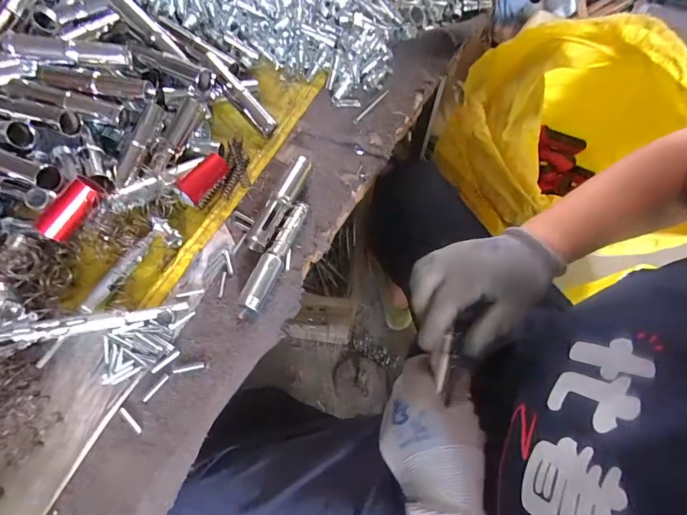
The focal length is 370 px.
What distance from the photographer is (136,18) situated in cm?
48.7

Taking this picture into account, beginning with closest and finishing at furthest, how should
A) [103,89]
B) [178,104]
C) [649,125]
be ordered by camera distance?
[103,89], [178,104], [649,125]

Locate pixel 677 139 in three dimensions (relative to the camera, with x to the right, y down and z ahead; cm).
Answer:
(30.8, -10.9, 33.8)

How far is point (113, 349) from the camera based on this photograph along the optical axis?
35.1 cm

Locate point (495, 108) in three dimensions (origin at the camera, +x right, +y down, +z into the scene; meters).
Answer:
(0.247, -0.243, 0.599)

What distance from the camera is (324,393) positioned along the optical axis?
90.0 centimetres

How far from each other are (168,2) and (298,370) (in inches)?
30.23

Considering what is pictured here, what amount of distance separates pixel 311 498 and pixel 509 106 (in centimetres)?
60.9

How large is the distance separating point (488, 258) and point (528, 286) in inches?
1.56

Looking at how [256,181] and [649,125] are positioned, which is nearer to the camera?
[256,181]

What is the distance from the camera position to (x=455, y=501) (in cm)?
26.4

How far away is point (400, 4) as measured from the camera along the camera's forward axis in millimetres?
575

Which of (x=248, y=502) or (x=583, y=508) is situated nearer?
(x=583, y=508)

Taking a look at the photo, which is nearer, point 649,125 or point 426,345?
point 426,345

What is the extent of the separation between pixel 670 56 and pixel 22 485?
85.9cm

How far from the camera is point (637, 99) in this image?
0.759 m

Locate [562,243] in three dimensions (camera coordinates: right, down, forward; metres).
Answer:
(0.202, -0.013, 0.340)

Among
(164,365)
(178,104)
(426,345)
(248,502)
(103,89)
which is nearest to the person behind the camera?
(426,345)

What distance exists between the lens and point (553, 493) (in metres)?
0.215

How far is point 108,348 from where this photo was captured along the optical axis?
0.351 metres

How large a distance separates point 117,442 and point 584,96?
38.39 inches

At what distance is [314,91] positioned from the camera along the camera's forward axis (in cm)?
53.7

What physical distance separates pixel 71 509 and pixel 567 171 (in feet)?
3.397
